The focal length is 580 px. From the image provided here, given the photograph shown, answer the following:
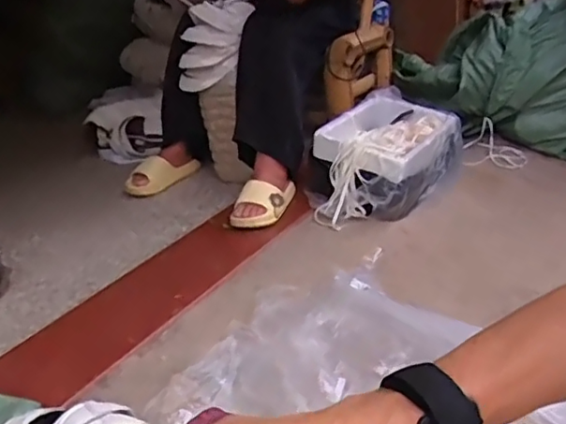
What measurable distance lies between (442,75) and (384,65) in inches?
7.58

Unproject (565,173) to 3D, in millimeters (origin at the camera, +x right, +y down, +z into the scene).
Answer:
(794, -109, 1564)

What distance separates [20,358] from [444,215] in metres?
0.920

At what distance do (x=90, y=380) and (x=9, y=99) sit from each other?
1.818 metres

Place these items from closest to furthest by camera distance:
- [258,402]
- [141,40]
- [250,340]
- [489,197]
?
[258,402] < [250,340] < [489,197] < [141,40]

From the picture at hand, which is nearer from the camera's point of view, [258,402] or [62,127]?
[258,402]

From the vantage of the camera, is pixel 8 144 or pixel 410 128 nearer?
pixel 410 128

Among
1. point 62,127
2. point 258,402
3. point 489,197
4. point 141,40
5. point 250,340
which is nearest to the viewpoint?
point 258,402

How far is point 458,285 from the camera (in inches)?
46.16

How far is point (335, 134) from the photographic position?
4.592ft

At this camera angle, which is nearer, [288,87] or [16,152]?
[288,87]

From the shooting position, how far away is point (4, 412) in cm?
91.0

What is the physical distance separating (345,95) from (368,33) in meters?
0.267

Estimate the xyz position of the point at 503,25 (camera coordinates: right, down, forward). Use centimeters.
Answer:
(58.8, -49.7, 151.0)

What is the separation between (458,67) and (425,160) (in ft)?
1.196

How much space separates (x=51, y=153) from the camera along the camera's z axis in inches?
101.53

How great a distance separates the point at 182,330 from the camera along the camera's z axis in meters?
1.106

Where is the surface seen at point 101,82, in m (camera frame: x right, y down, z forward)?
(-0.679, -0.488, 2.300)

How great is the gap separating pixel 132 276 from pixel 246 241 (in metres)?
0.252

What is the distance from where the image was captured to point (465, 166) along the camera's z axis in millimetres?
1549

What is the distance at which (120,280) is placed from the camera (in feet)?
4.043

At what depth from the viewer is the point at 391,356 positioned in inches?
37.98

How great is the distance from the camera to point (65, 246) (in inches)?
55.40
